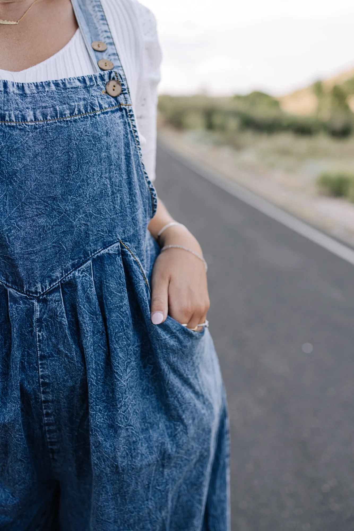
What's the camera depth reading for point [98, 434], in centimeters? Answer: 65.0 cm from the camera.
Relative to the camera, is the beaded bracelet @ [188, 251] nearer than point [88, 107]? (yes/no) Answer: no
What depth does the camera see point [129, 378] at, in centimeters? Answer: The camera is 66.3 cm from point [129, 378].
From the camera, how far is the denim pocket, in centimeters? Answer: Estimated at 68.8 cm.
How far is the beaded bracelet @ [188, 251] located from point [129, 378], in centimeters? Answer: 19.9 cm or so.
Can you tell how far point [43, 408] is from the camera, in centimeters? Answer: Looks like 65.4 cm.
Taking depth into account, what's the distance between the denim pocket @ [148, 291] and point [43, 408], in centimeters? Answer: Roughly 18.7 cm in a straight line.
